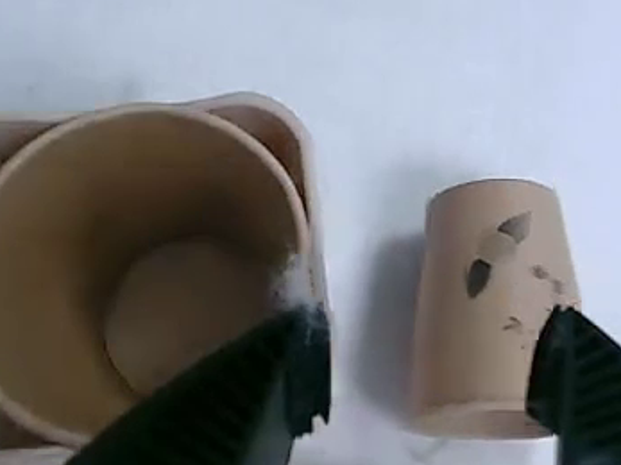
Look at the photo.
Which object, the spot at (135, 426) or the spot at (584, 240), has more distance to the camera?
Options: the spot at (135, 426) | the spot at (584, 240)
the spot at (584, 240)
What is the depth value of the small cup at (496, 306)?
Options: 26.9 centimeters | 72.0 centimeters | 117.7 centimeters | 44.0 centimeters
26.9 centimeters
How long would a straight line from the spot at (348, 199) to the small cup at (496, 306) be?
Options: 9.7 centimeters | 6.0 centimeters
9.7 centimeters
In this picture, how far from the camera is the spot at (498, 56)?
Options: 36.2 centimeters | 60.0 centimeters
36.2 centimeters
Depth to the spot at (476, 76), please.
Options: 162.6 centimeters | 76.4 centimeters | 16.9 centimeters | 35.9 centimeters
35.9 centimeters
